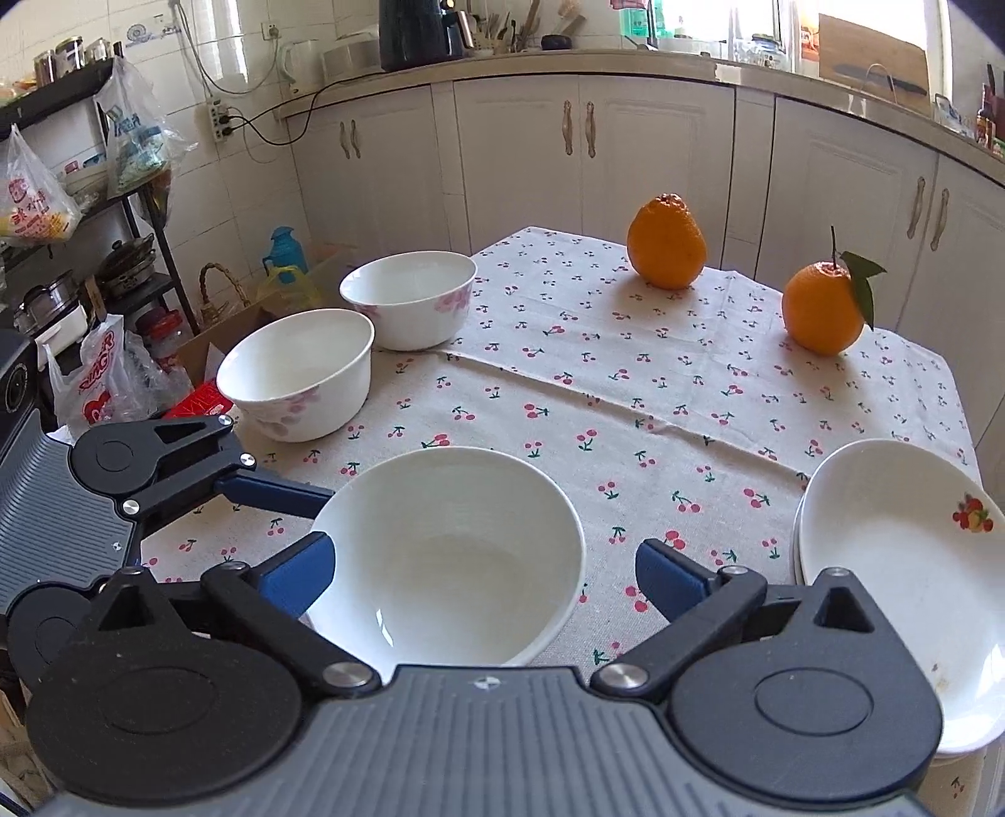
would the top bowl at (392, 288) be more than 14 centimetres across No
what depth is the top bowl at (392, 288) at Looking through the camera, the top bowl at (392, 288) is about 39.4 centimetres away.
